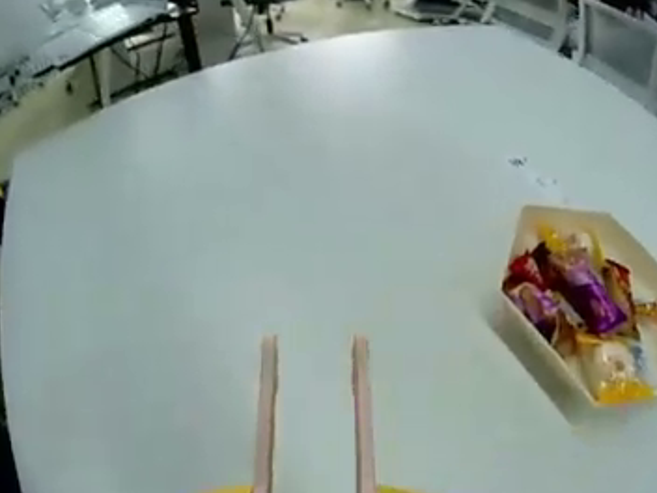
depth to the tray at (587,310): 0.27 m.
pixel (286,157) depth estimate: 0.43 m.
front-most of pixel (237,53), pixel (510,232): Pixel (510,232).
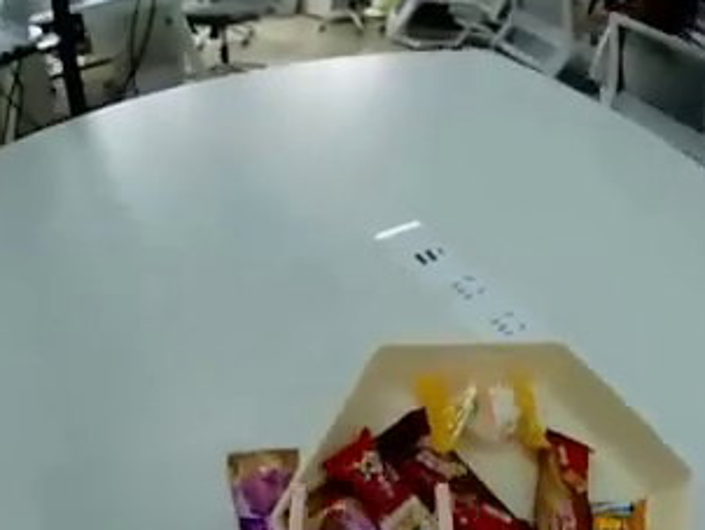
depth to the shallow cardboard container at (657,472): 0.22 m.
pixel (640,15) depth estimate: 1.36 m.
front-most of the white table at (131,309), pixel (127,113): The white table at (131,309).
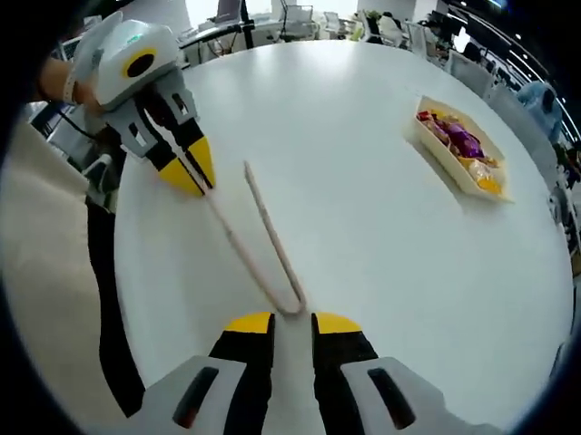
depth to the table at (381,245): 0.14 m.
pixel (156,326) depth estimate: 0.12 m.
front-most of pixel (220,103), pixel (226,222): Pixel (226,222).
